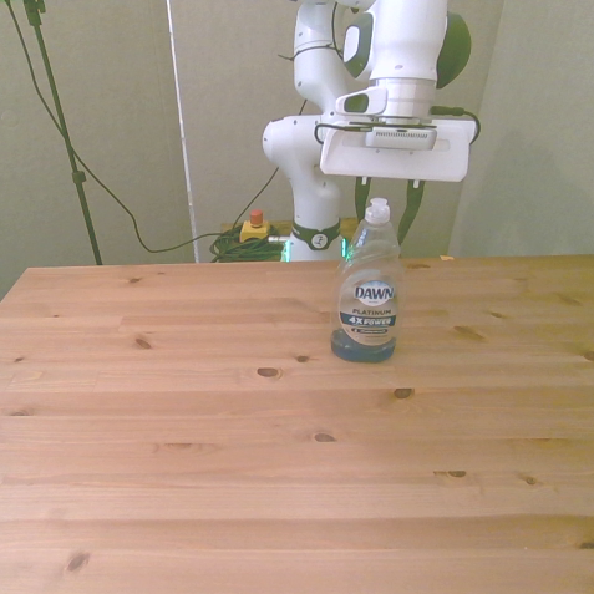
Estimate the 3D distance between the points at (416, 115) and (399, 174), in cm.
8.1
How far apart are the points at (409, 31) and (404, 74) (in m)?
0.047
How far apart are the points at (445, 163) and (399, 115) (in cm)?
9.5
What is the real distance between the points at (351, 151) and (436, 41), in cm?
16.1
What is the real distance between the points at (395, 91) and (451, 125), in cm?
9.1
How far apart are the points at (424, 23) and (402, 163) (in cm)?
16.8
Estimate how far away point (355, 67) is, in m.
0.693
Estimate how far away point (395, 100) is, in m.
0.625
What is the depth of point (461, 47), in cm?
68.5
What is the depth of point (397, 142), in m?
0.666
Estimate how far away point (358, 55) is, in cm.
67.0
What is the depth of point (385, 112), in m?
0.635
